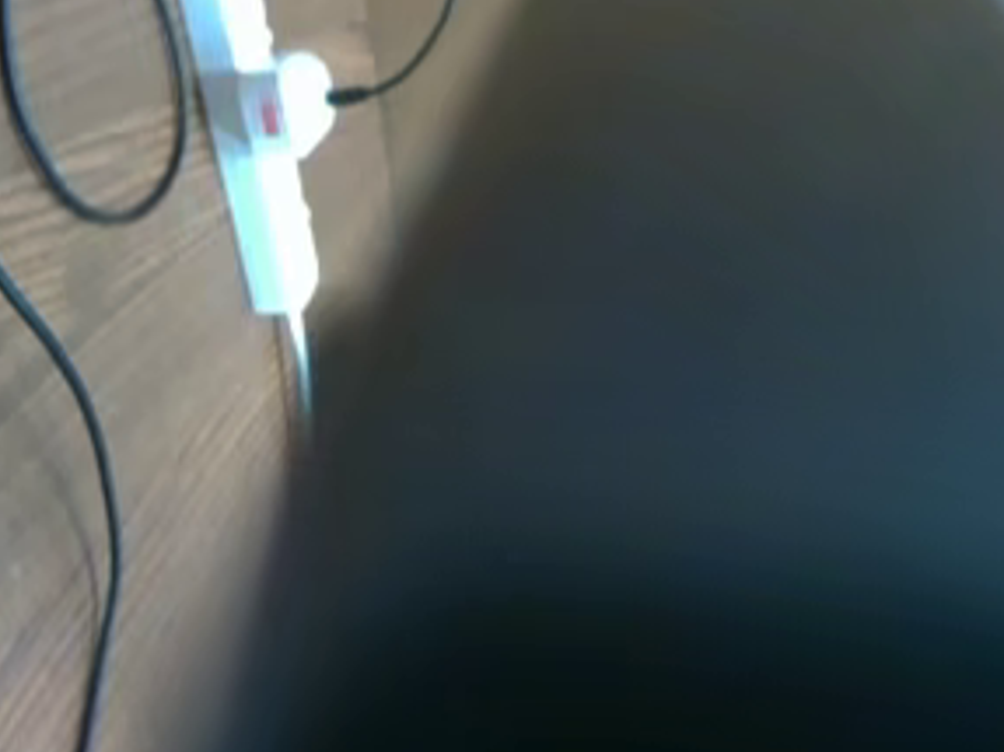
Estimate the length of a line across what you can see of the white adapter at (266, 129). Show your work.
True span ≈ 6.6 cm
Edges: (215, 142), (334, 113)
Span in the image = √((334 - 215)² + (142 - 113)²) = 122 px
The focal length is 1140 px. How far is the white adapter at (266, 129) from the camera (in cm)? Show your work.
Distance from the camera = focal length × true span / span in the image = 1140 × 6.6 / 122 = 61.7 cm
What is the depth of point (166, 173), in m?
0.570
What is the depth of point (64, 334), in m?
0.471
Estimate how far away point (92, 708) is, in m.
0.476
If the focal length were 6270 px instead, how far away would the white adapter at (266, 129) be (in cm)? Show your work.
Distance from the camera = focal length × true span / span in the image = 6270 × 6.6 / 122 = 339.2 cm
